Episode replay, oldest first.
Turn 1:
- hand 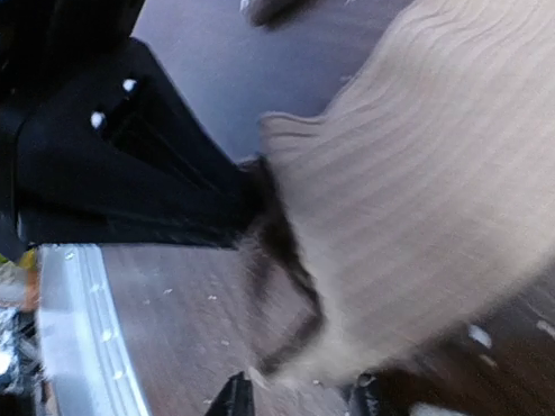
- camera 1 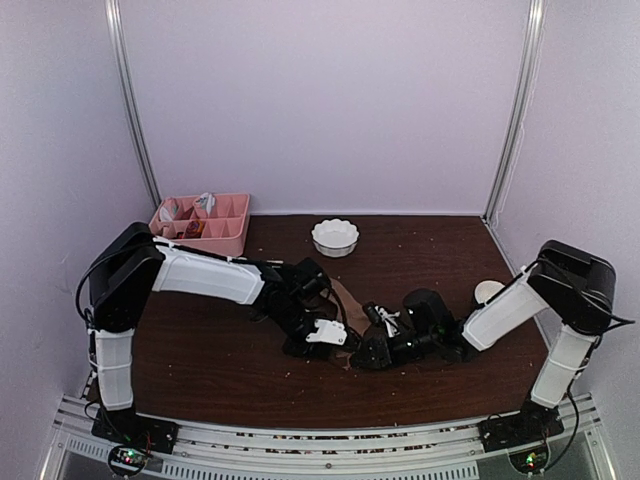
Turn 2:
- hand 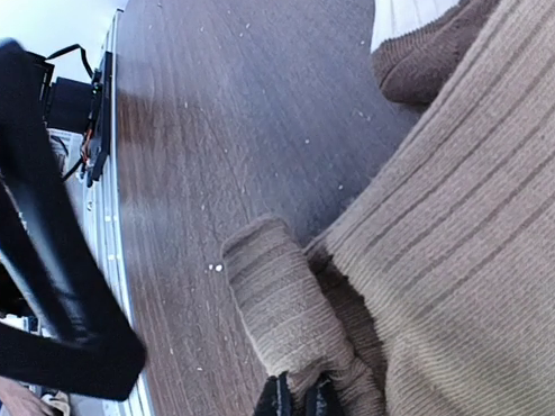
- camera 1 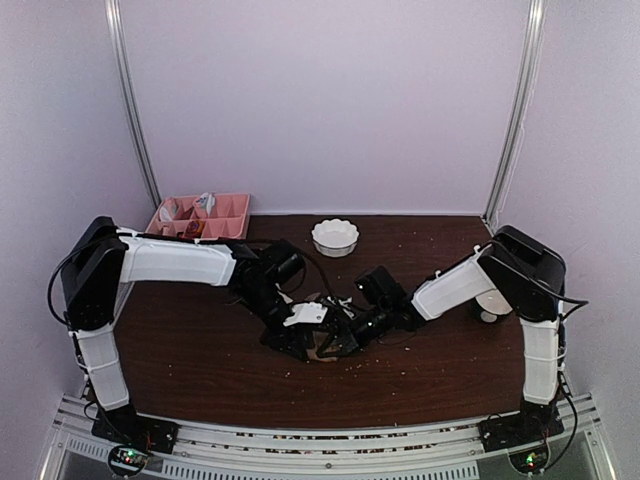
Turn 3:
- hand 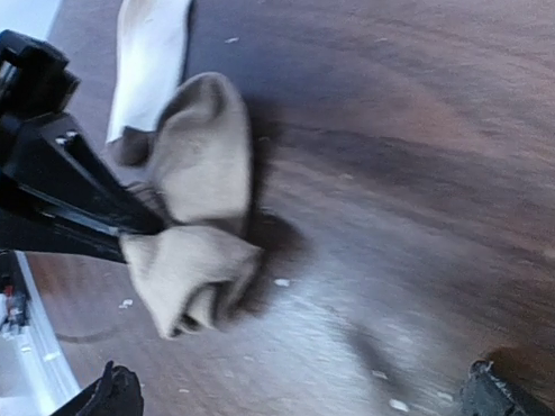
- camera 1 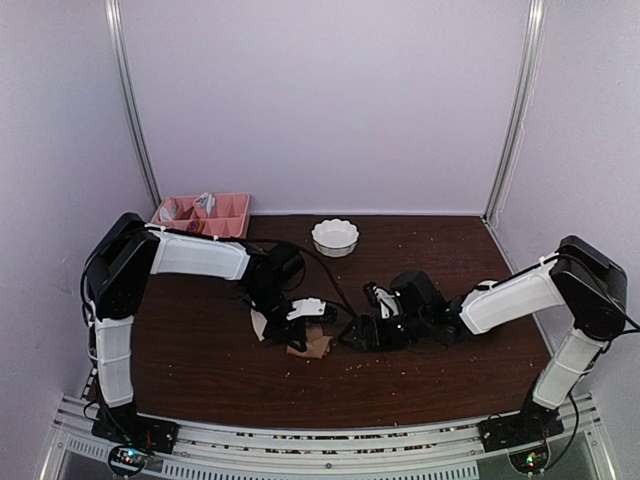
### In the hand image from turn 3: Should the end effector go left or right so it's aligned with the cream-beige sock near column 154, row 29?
left

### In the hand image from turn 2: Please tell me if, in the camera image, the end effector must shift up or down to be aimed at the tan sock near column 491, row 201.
up

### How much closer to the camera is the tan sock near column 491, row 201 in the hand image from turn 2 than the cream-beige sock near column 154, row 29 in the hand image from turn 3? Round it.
16 centimeters

